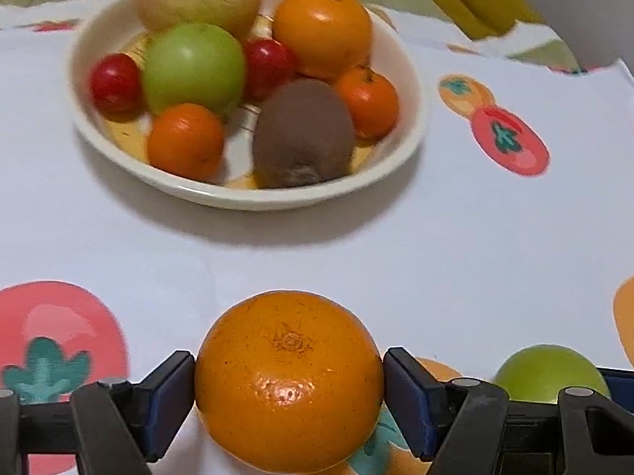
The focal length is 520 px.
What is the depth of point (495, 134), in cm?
31.6
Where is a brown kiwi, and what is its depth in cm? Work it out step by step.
Position in the image: (303, 142)
Edge pixels: (252, 140), (352, 124)
Apparent size = sqrt((352 - 252)^2 + (140 - 124)^2) = 101 px
True size: about 4.7 cm
Depth = focal length * true size / apparent size = 520 * 4.7 / 101 = 24.2 cm
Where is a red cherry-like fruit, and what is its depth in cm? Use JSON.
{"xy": [114, 80], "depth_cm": 24.1}
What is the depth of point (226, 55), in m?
0.235
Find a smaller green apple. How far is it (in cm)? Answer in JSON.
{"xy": [538, 370], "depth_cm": 17.7}
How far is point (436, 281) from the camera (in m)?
0.245
